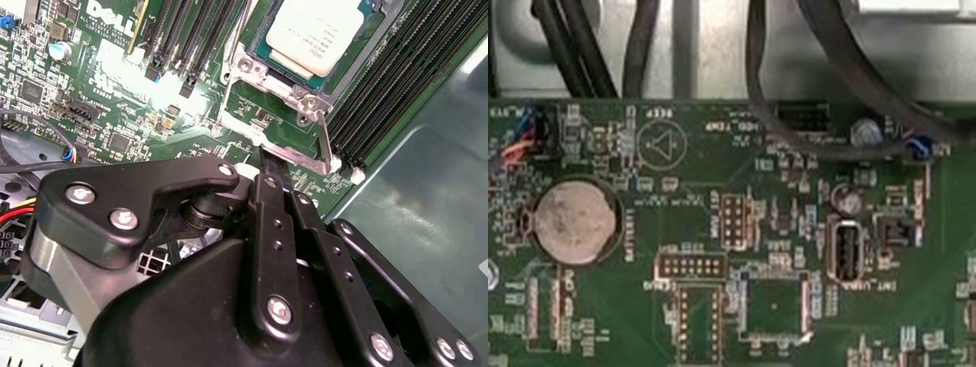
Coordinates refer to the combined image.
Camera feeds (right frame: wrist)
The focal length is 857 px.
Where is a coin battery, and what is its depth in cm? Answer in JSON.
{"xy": [575, 223], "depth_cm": 20.6}
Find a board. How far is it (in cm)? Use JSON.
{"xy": [903, 311], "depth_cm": 20.9}
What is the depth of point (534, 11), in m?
0.228
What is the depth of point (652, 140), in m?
0.212
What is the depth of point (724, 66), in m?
0.226
